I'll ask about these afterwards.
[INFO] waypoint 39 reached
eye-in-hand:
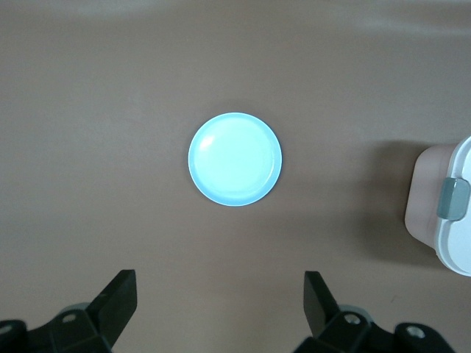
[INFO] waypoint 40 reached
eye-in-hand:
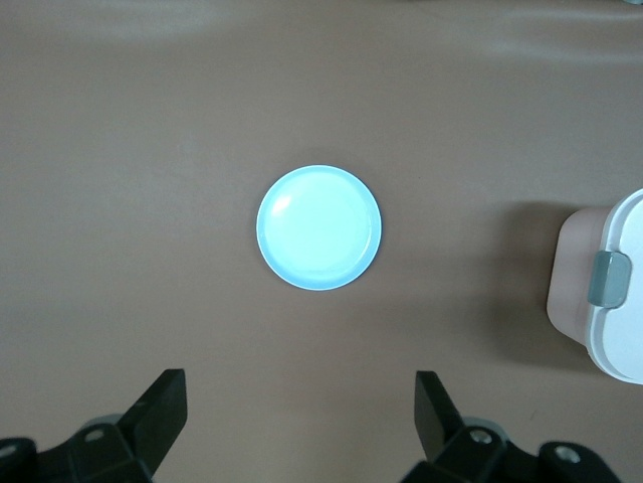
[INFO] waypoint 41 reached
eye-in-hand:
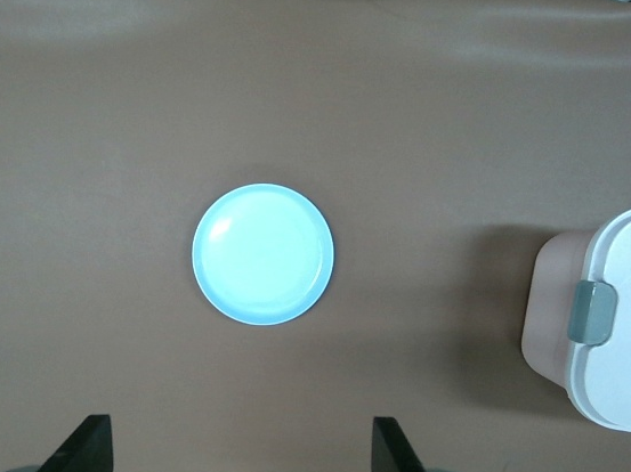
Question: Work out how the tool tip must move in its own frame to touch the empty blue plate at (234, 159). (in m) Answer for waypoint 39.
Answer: It needs 0.003 m to the right, 0.067 m up and 0.424 m forward.

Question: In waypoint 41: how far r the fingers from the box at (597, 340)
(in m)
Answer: 0.447 m from the fingertips.

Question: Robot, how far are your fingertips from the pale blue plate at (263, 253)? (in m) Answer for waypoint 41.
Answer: About 0.440 m.

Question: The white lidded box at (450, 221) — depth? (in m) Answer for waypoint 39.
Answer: The camera is 0.440 m from the white lidded box at (450, 221).

